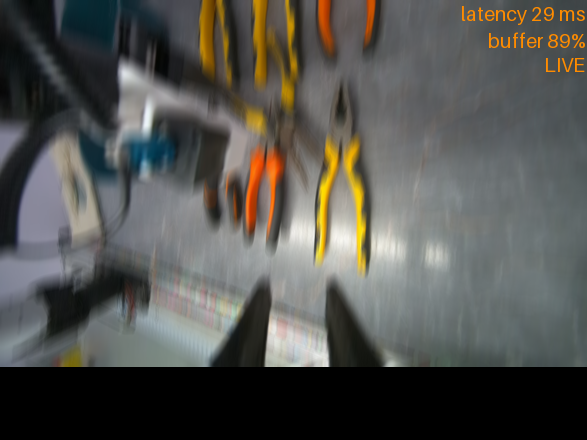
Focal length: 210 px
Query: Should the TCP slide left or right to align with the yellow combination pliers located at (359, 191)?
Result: right
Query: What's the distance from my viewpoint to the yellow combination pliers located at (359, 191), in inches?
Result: 8.0
